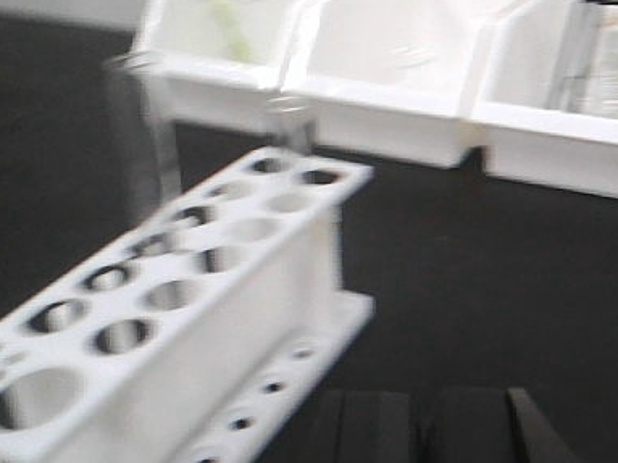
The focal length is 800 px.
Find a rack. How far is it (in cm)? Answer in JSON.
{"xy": [147, 357], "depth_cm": 30.0}
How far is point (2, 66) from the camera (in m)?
0.961
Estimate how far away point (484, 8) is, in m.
0.789
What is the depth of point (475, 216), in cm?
60.2
